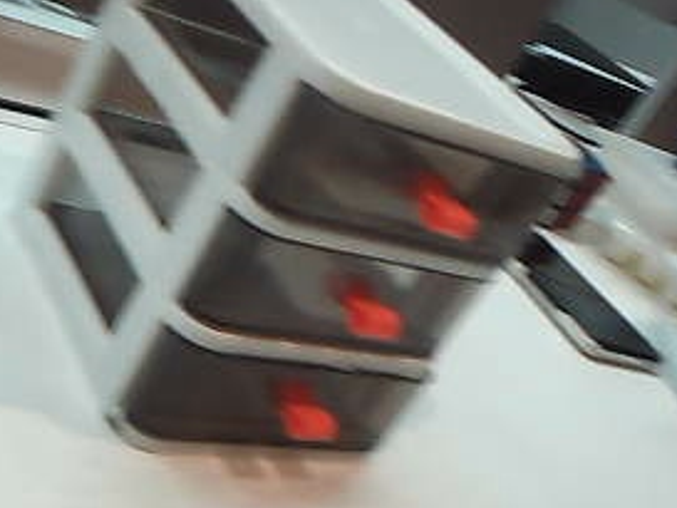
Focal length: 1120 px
[request] How far does the spot at pixel (1, 328) lie from the point of view of this shot?
[reply] The camera is 431 mm from the spot at pixel (1, 328).
[request] depth of the spot at pixel (522, 147)
[reply] Estimated at 408 mm.
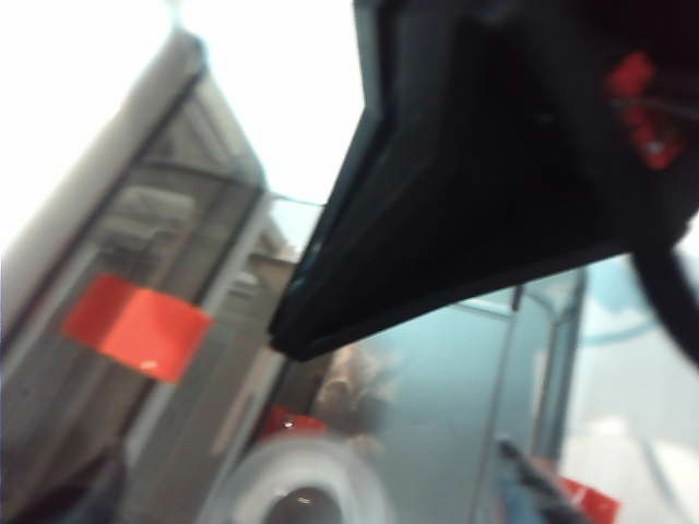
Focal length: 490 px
[request] How far does the spot at pixel (546, 454) lie from the point of view of this shot?
[reply] The camera is 184 mm from the spot at pixel (546, 454).
[request] depth of the spot at pixel (660, 243)
[reply] Estimated at 87 mm.
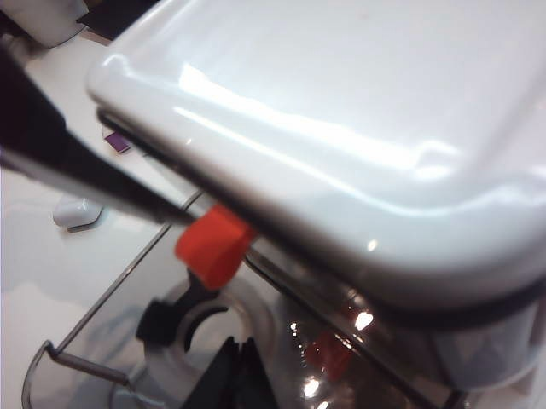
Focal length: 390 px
[request] How far does the top red handle near (213, 242) lie from the point of view of this shot?
[reply] The camera is 99 mm from the top red handle near (213, 242).
[request] depth of the spot at pixel (198, 338)
[reply] Estimated at 240 mm.
